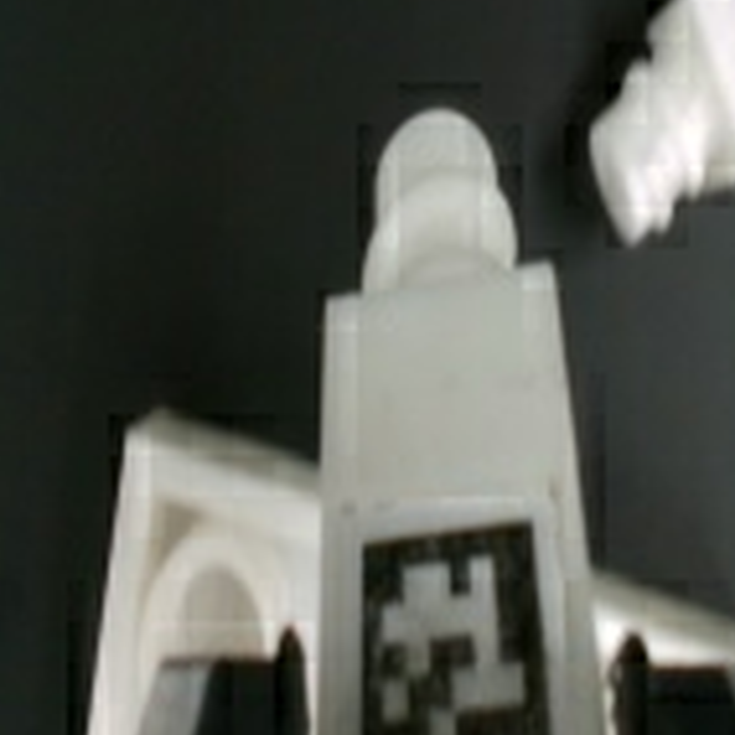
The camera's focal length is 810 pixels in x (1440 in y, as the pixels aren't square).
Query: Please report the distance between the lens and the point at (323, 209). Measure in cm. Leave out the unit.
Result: 22.3
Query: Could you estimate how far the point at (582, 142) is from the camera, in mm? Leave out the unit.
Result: 222
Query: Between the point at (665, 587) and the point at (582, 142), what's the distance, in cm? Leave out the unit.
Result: 7.3
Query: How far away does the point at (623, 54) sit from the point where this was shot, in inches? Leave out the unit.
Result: 8.7
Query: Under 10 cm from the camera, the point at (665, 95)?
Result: no
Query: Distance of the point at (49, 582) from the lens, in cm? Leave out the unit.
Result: 22.6
